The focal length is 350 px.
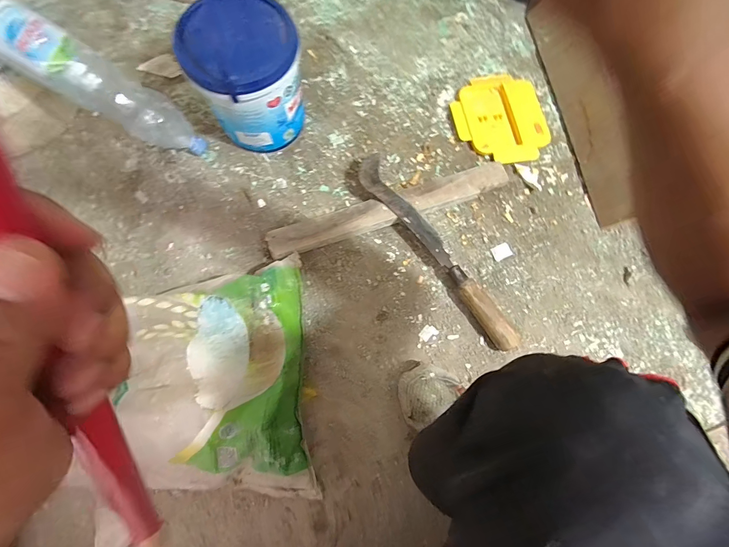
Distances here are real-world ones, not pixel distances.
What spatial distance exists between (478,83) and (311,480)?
0.815m

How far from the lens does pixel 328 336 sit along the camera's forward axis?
2.024 feet

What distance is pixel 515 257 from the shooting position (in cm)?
65.5

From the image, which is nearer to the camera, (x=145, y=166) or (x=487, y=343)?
(x=487, y=343)

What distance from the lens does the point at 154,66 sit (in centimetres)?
73.7

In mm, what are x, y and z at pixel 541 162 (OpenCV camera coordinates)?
(362, -227, 713)

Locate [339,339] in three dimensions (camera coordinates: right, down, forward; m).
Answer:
(-0.044, 0.117, 0.617)

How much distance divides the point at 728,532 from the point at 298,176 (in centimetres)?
68.4

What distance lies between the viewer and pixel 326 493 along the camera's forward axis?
551 mm

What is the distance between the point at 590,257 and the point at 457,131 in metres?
0.356

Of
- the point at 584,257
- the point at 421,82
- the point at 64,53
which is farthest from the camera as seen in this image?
the point at 421,82

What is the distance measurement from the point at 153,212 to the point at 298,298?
34.2 cm

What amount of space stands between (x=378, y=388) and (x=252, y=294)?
26.5cm

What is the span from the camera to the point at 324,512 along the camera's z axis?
541 millimetres

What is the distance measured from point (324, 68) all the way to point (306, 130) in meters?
0.160

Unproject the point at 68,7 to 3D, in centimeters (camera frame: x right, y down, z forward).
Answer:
(-65.6, -59.0, 77.3)

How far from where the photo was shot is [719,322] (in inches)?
9.24

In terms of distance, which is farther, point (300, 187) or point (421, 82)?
point (421, 82)

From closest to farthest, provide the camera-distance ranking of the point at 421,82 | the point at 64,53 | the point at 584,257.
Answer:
the point at 64,53 < the point at 584,257 < the point at 421,82

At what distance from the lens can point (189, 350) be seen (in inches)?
20.22

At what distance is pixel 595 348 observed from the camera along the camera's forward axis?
2.046 feet

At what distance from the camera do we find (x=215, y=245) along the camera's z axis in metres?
0.652

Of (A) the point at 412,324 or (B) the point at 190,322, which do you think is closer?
(B) the point at 190,322
